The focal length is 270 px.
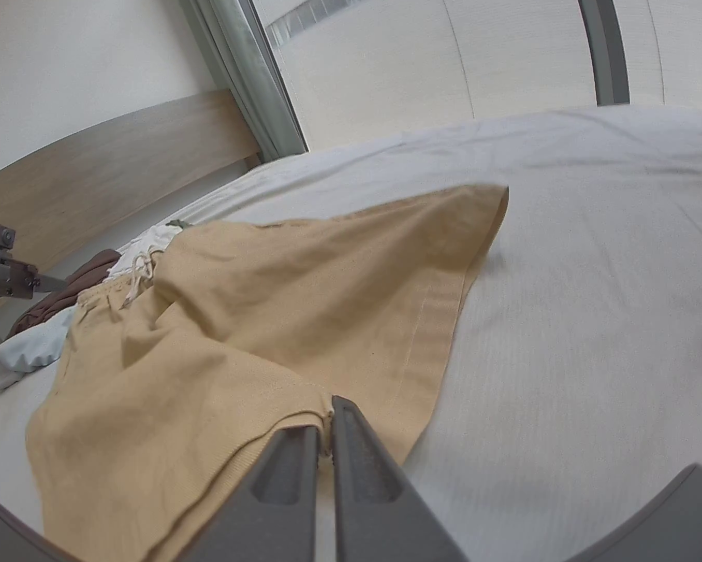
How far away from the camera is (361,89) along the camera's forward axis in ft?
3.337

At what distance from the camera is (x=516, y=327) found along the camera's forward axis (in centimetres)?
13.6

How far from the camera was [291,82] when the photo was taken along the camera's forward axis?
44.24 inches

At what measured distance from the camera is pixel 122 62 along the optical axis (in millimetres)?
683

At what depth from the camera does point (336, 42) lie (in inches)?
36.52

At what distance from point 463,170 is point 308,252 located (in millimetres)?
290

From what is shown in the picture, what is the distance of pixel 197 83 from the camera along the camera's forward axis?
1018 millimetres

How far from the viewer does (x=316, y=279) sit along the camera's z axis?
0.629ft

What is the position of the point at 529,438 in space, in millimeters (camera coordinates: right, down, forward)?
(72, 63, 89)

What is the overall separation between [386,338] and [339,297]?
39 millimetres

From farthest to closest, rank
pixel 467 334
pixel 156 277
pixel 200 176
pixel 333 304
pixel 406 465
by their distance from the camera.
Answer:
pixel 200 176, pixel 156 277, pixel 333 304, pixel 467 334, pixel 406 465

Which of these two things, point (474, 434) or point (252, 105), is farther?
point (252, 105)

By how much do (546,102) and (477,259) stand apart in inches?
41.39

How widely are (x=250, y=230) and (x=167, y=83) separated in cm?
122.2

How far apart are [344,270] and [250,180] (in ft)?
3.198

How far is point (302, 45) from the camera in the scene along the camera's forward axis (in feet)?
3.233

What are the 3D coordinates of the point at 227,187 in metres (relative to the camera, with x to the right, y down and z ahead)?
(-0.532, -0.401, 1.035)

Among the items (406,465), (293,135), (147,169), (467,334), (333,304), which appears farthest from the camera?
(293,135)

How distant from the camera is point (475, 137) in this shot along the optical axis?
52.8 cm

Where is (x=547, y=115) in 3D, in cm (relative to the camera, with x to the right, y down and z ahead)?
(54.4, -42.7, 55.7)

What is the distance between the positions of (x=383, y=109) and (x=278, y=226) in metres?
0.954

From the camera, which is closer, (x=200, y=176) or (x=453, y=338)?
(x=453, y=338)
